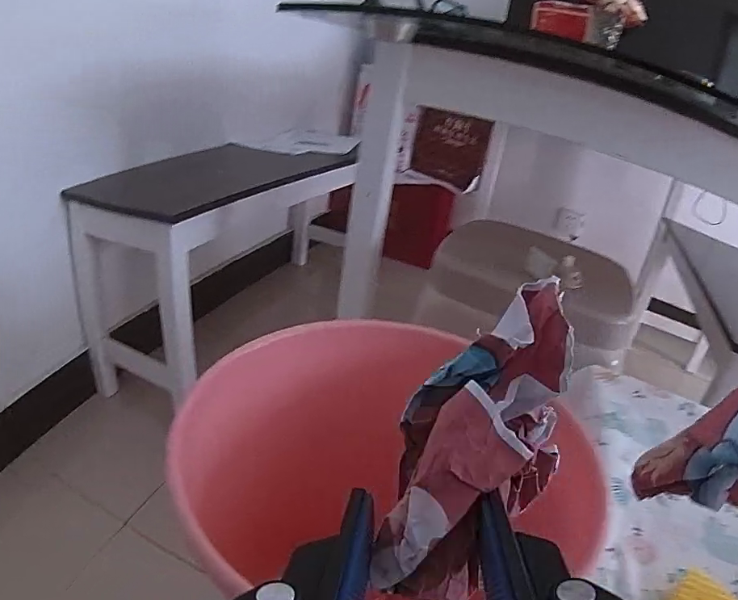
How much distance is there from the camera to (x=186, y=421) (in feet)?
0.748

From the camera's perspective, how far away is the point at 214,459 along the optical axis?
0.247 m

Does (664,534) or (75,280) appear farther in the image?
(75,280)

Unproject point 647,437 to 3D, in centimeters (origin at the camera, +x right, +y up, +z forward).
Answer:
(20.3, -9.6, 31.3)

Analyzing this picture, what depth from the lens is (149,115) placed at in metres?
0.939

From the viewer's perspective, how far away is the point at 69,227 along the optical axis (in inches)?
32.54

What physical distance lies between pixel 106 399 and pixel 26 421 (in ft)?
0.682

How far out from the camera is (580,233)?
169.2cm

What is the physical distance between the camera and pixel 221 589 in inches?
6.25

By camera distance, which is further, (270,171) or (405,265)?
(405,265)

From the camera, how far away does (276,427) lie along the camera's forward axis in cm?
30.1

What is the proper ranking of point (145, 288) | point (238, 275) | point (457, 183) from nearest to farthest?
point (145, 288), point (238, 275), point (457, 183)

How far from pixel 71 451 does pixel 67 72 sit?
0.708m

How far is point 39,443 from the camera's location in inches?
32.61

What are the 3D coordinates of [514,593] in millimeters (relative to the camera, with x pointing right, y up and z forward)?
(25, -51, 73)

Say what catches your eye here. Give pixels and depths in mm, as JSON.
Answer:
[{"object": "pink basin", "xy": [270, 427], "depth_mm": 296}, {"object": "low bench", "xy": [203, 185], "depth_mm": 846}, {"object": "flower-patterned cloth", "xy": [666, 535], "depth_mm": 233}]

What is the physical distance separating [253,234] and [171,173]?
592 millimetres

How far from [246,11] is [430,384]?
4.113 feet
